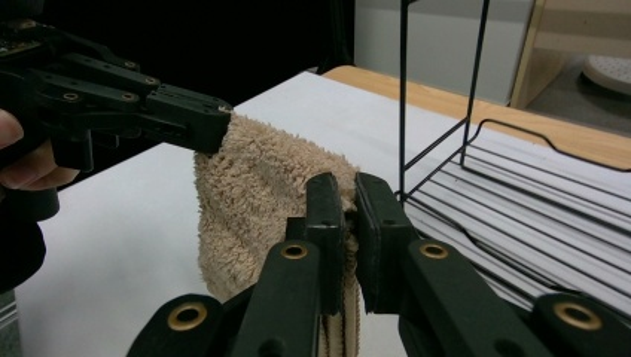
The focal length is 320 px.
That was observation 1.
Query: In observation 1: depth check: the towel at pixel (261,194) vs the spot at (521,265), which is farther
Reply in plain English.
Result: The farther one is the spot at (521,265).
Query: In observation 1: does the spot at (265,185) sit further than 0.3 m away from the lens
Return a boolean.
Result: False
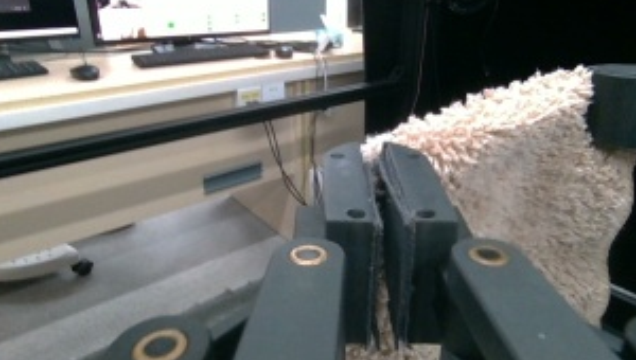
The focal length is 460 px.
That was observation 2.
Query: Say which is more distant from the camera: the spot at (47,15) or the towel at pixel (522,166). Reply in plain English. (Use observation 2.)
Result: I think the spot at (47,15).
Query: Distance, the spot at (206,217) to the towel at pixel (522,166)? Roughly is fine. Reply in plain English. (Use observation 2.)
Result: Looks like 1.93 m.
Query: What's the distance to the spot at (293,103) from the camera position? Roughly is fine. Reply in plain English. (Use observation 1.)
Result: The camera is 0.53 m from the spot at (293,103).
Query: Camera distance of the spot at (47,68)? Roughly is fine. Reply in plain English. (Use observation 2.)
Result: The spot at (47,68) sits about 1.30 m away.
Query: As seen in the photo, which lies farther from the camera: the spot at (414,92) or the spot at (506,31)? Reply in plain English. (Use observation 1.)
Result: I'd go with the spot at (506,31).
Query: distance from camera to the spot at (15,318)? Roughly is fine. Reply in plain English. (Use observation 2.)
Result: 1.45 m, roughly.
